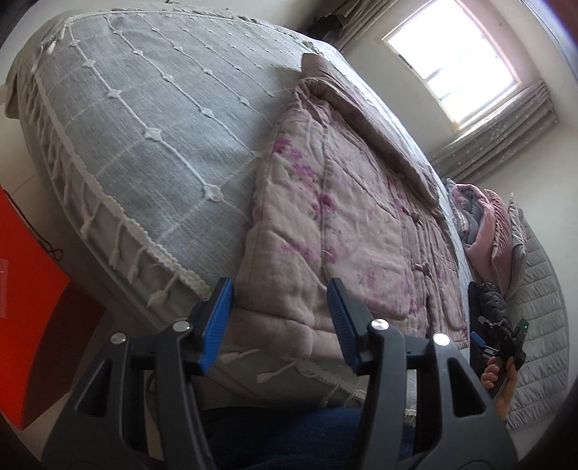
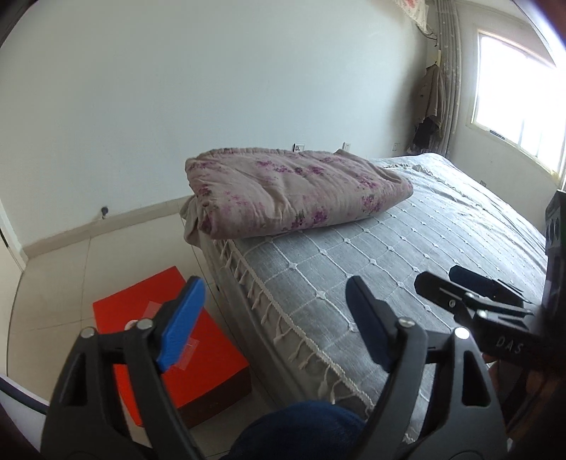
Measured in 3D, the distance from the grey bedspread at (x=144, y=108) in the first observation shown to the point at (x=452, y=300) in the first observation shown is 62 cm.
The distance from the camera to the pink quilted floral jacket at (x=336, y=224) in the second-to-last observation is 19 cm.
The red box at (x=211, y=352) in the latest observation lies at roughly 33 cm from the camera.
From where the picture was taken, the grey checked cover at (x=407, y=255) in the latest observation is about 40 cm away.
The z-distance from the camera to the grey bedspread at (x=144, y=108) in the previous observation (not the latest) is 16 cm.
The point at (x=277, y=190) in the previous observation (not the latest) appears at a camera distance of 17 cm.
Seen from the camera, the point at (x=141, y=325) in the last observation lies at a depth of 7 cm.
